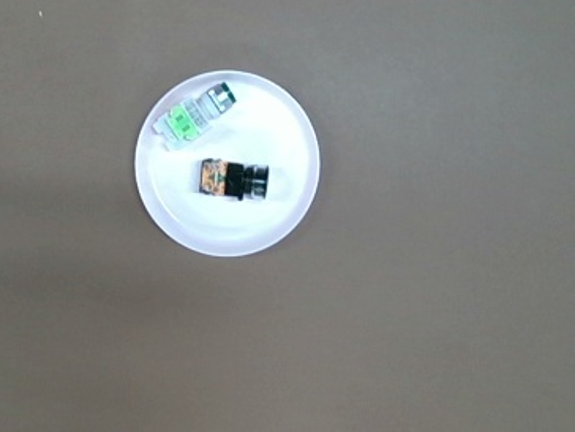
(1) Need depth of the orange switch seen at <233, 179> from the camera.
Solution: around 61.5 centimeters
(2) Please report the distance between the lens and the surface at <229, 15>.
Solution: around 60.7 centimeters
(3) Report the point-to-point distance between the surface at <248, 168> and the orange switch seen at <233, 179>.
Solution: around 1.9 centimeters
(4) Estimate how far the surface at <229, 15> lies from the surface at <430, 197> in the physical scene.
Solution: around 27.3 centimeters
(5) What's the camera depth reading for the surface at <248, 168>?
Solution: around 61.7 centimeters
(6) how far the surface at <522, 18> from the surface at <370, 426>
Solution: around 44.8 centimeters
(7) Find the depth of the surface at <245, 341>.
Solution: around 65.4 centimeters
